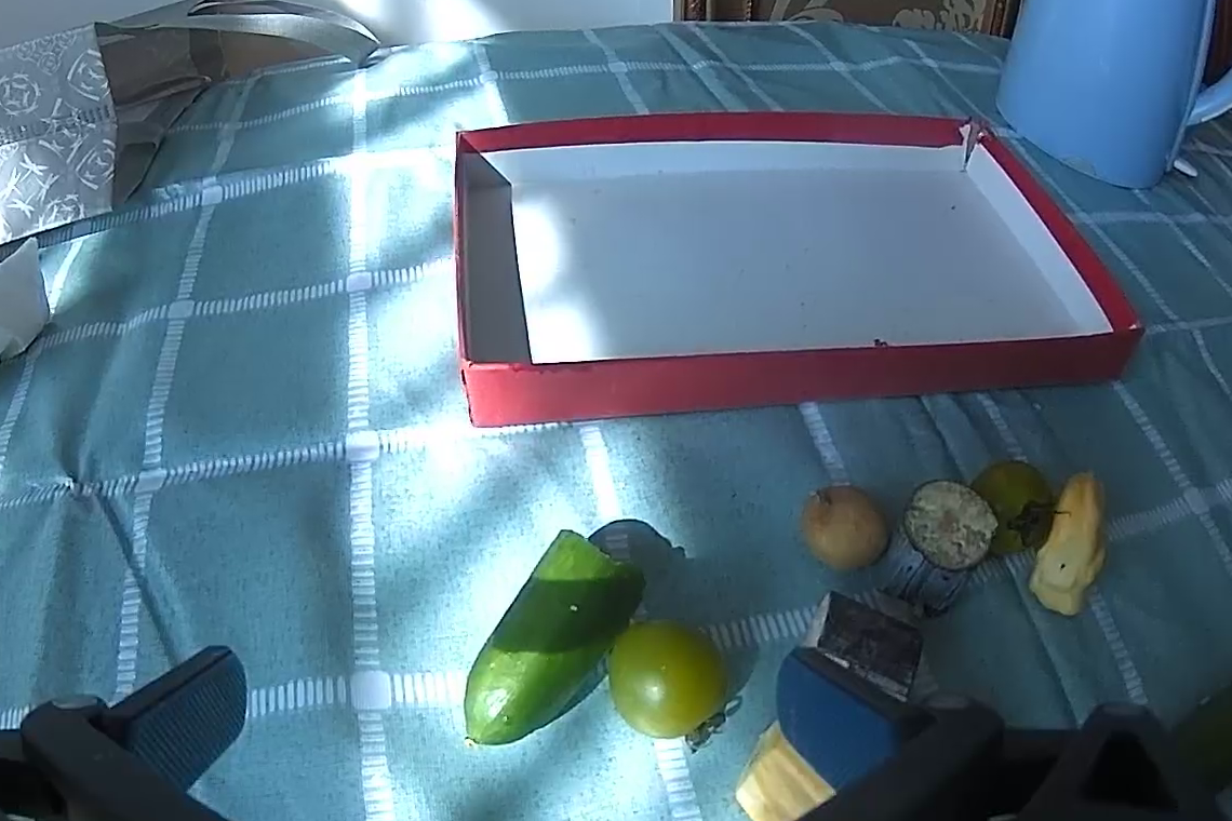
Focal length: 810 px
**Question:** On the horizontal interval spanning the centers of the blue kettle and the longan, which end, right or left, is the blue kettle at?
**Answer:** right

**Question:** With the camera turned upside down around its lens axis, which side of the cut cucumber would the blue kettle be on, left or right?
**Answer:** left

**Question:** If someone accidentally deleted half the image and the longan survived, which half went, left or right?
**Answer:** left

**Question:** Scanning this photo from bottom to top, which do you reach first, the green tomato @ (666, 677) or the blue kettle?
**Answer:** the green tomato

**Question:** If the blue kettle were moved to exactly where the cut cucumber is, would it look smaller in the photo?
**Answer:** no

